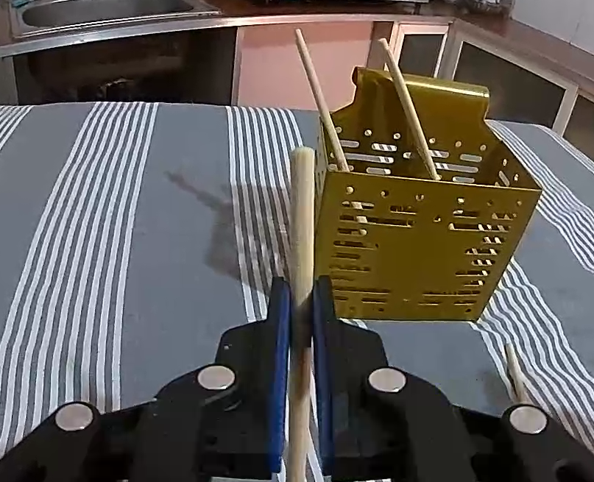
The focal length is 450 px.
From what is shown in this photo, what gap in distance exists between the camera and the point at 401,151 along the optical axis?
1.104ft

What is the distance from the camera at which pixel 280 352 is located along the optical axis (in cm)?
9.3

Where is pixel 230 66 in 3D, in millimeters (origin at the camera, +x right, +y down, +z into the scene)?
(-178, -456, 1124)

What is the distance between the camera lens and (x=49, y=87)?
928 millimetres

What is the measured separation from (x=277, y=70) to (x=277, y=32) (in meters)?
0.122

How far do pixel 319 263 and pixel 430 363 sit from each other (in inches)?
4.48

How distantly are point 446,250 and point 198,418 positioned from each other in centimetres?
26.1

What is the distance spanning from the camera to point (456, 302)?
0.343 meters

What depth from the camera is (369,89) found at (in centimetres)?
30.5

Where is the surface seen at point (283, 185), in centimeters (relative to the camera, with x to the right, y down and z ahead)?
(-1.4, -5.7, 46.6)

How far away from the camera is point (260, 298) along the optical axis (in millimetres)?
348

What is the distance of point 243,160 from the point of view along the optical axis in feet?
1.602

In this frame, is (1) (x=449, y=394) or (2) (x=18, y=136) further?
(2) (x=18, y=136)

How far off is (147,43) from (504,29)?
133.0 centimetres

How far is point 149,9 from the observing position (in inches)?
39.81

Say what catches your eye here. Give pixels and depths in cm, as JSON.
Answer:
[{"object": "chopstick", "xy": [300, 271], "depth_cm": 12.0}, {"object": "striped cloth", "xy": [6, 242], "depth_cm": 33.6}]

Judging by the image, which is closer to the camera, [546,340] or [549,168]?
[546,340]

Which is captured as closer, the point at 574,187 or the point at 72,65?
the point at 574,187
